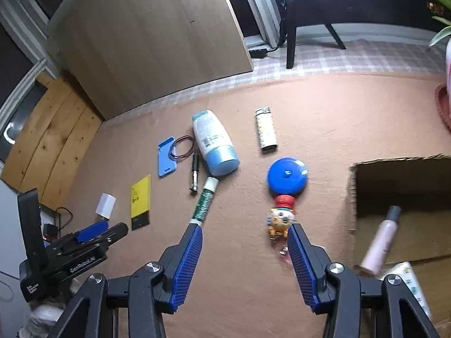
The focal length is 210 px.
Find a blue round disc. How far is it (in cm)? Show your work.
Position in the image: (288, 173)
Opposite edges: (268, 174), (307, 177)
Size in pixels = √((307 - 268)² + (177 - 174)²) = 39 px
Physical size ≈ 4.8 cm
Distance from the camera = focal length × physical size / size in pixels = 210 × 4.8 / 39 = 25.8 cm
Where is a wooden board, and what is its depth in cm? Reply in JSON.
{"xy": [153, 28], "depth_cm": 33.3}
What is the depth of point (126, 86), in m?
0.470
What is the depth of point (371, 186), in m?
0.186
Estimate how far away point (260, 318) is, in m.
0.183
